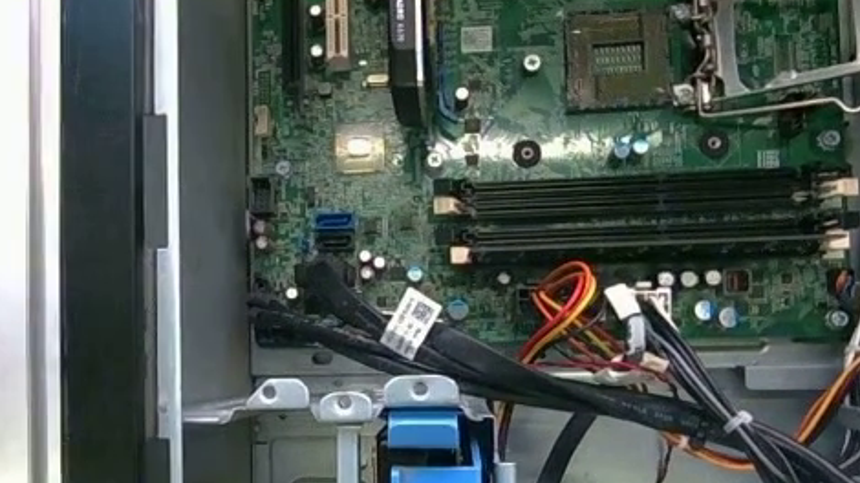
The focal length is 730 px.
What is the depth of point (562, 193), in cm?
29.6
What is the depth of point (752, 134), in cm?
29.3
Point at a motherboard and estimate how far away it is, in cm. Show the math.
Position in the image: (485, 112)
Endpoints: (251, 117), (842, 117)
Apparent size = 842 - 251 = 591 px
Actual size: about 24.2 cm
Distance from the camera = focal length * actual size / apparent size = 730 * 24.2 / 591 = 29.9 cm
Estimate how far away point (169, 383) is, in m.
0.170
